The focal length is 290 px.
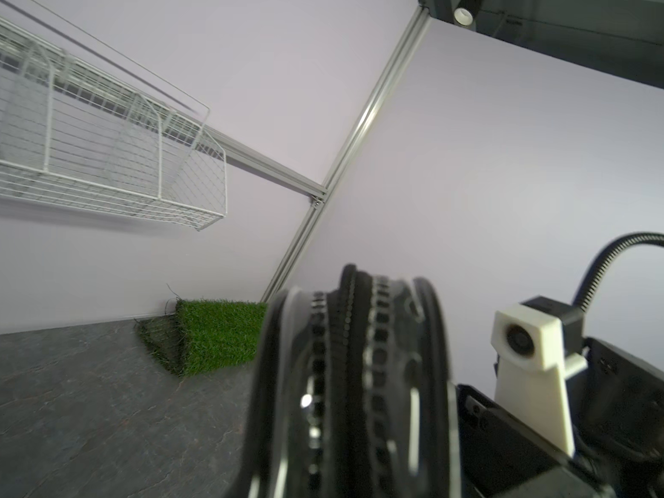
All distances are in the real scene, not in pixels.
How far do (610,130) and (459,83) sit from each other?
1.099ft

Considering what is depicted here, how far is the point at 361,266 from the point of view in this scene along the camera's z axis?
2.679 feet

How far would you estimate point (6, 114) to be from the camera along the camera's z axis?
348mm

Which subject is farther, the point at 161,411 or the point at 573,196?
the point at 573,196

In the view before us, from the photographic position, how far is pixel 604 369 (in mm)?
189

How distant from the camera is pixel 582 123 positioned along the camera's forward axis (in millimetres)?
605

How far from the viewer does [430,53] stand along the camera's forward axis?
0.789m

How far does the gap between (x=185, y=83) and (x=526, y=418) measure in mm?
573

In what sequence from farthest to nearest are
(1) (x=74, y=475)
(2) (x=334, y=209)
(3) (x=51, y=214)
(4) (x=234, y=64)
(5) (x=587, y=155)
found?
(2) (x=334, y=209) > (5) (x=587, y=155) > (4) (x=234, y=64) > (3) (x=51, y=214) > (1) (x=74, y=475)

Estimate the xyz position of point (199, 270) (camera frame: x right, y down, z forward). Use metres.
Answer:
(-0.315, 0.047, 0.685)

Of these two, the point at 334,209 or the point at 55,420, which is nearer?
the point at 55,420

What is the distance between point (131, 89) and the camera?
1.327 ft

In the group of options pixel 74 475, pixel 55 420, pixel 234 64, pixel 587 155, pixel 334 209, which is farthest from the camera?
pixel 334 209

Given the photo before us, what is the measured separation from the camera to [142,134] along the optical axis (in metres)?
0.458

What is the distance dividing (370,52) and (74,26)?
2.035ft

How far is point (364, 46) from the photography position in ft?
2.356

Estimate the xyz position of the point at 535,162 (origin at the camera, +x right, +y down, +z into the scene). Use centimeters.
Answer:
(45.6, -18.1, 64.0)

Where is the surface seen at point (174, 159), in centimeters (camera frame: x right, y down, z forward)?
(-28.1, -15.0, 51.2)

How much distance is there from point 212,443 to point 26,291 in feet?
1.216

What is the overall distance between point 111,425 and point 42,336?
0.190 m

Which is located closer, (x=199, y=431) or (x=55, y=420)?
(x=55, y=420)

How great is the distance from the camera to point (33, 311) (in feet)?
1.535

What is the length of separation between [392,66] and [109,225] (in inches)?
31.06
